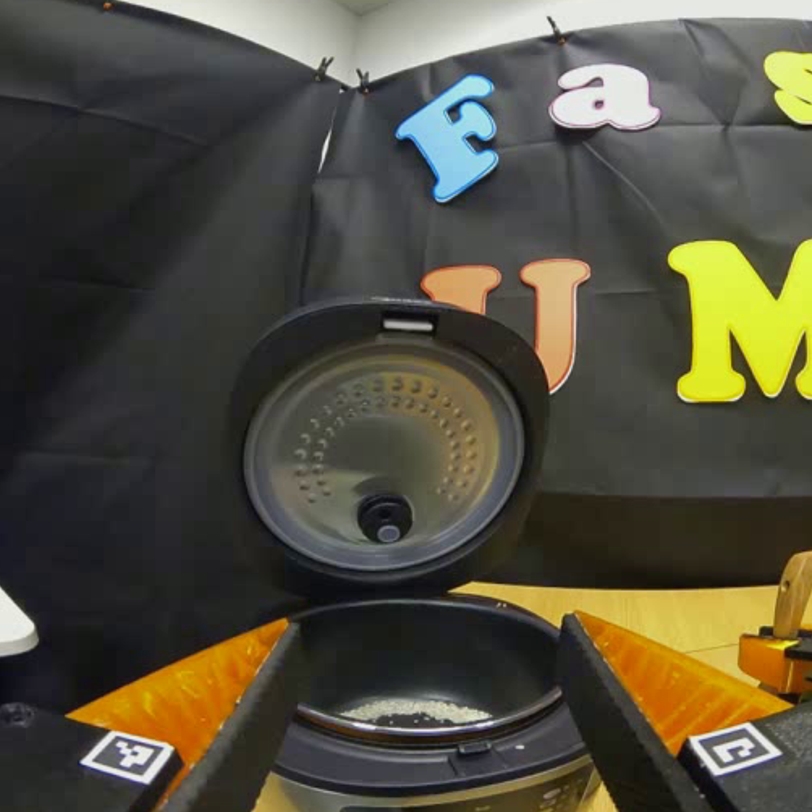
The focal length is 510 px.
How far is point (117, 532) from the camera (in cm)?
76.4
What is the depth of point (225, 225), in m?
0.903
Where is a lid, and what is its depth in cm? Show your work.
Location: (393, 385)
Endpoints: (235, 448), (539, 448)
Size in the image = 539 - 235 = 304 px
Physical size ~ 20.4 cm
Depth = focal length * physical size / size in the image = 510 * 20.4 / 304 = 34.2 cm
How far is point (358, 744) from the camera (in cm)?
18.2
